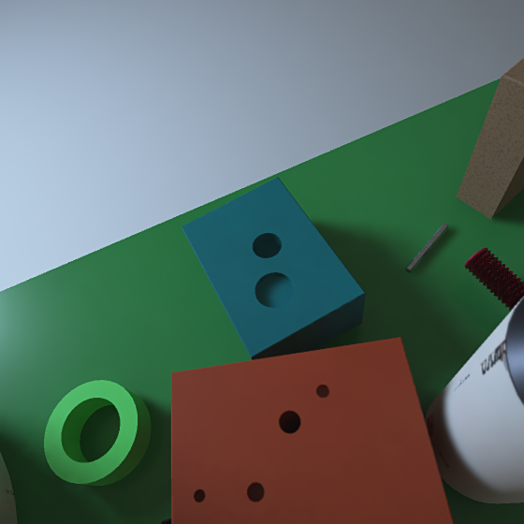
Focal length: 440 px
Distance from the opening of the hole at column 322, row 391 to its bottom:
0.3cm
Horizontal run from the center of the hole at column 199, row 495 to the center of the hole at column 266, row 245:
12.4cm
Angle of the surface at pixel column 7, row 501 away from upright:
9 deg
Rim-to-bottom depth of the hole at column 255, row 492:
0.6cm
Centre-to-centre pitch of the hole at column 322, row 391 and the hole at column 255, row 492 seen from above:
4.4cm
